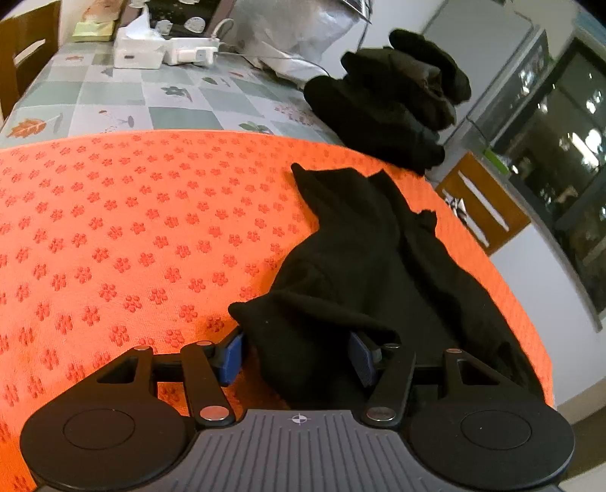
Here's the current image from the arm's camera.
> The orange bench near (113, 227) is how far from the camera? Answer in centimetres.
Looks like 17 centimetres.
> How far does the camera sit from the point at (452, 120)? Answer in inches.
I'd estimate 19 inches.
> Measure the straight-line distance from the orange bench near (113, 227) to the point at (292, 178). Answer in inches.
Around 8 inches, point to point.
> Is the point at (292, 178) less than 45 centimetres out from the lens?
yes
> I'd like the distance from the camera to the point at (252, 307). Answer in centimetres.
Depth: 15 centimetres.
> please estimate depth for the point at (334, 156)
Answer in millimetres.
Approximately 416 millimetres.
